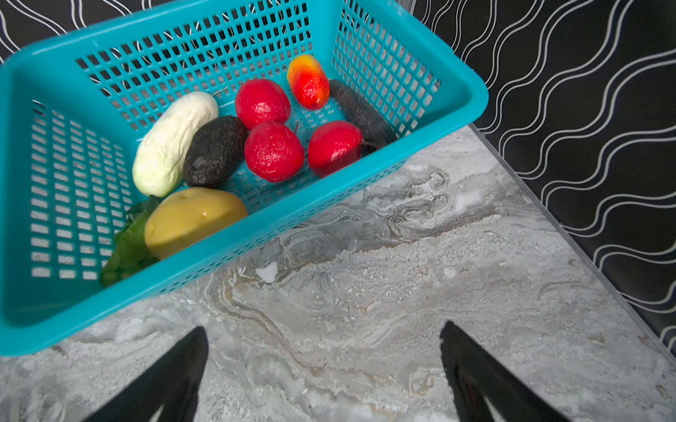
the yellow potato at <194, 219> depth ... 20 cm
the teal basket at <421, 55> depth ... 22 cm
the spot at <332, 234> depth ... 25 cm
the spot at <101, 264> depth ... 19 cm
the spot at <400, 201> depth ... 26 cm
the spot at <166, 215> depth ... 20 cm
